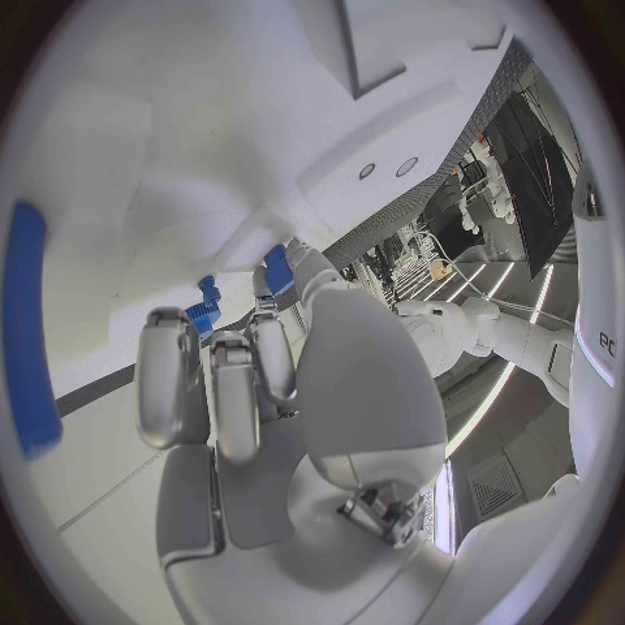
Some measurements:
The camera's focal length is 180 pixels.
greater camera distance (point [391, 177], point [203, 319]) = point [203, 319]
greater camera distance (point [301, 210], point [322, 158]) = point [301, 210]
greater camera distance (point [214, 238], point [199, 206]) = point [214, 238]
